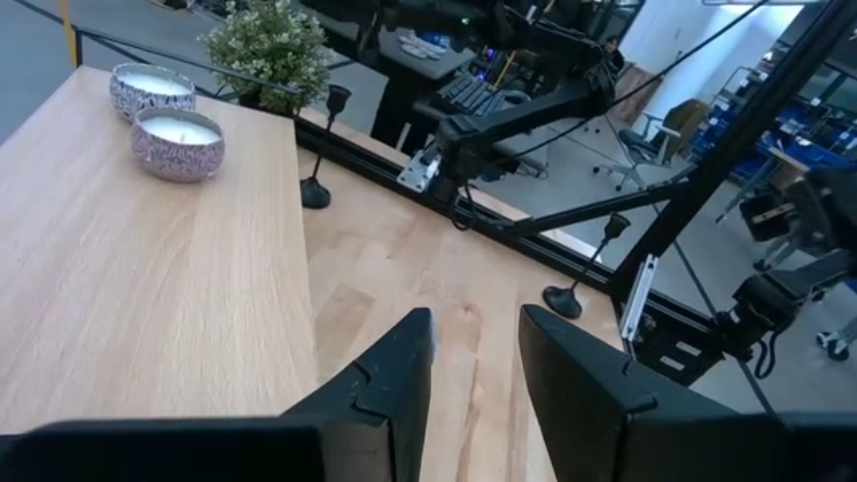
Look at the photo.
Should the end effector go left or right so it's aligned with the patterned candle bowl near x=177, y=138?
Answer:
left
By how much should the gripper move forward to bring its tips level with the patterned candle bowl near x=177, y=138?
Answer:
0.231 metres
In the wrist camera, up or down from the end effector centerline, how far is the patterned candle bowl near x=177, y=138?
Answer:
up: 0.021 metres
